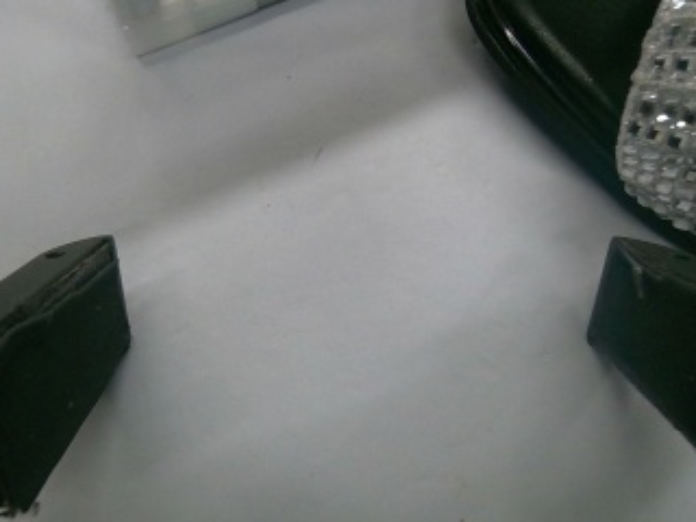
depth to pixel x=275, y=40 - 0.130 metres.
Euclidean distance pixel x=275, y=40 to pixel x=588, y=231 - 0.096 metres.
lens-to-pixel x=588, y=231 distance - 0.117 metres.
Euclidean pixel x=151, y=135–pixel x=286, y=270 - 0.051 metres.
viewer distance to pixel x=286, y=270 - 0.109 metres.
